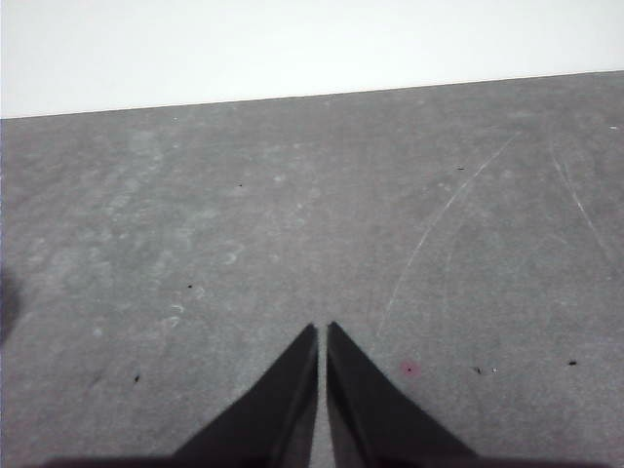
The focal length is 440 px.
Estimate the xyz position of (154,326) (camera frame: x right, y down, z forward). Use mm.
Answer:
(-110, 62, 295)

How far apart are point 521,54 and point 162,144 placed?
0.524 metres

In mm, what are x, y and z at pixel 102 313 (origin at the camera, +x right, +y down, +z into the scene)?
(-151, 56, 308)

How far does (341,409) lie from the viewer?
92 mm

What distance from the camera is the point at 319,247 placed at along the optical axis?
13.99 inches

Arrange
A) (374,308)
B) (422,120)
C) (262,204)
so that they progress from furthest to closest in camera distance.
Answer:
(422,120), (262,204), (374,308)

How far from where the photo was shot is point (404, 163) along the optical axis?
0.469 m

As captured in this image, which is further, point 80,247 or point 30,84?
point 30,84

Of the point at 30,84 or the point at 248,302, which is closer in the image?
the point at 248,302

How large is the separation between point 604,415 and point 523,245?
0.145m

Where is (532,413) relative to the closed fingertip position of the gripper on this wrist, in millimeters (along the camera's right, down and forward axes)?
(106, 62, 100)

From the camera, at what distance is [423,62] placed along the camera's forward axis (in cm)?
65.3

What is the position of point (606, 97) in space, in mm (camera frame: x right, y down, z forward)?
(384, -182, 589)

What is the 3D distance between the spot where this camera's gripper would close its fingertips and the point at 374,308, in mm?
175

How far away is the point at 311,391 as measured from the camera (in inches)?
4.02

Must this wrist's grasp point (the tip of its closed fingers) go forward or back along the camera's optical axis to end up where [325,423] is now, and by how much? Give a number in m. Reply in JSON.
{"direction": "forward", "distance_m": 0.104}

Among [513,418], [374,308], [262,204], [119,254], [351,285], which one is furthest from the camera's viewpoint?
[262,204]

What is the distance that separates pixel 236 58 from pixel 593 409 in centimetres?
60.5

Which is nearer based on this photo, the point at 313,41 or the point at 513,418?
the point at 513,418

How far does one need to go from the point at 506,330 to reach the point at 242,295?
0.175 m

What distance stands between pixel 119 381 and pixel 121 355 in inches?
0.82

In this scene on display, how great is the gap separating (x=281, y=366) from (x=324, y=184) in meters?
0.356

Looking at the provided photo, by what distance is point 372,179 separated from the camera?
44.3 centimetres

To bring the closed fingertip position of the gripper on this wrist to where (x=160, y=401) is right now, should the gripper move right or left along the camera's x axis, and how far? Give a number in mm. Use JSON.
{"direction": "left", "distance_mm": 90}

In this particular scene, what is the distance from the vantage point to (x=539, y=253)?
328 millimetres

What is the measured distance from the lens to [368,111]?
2.005 ft

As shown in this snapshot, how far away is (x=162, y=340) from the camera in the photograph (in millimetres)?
283
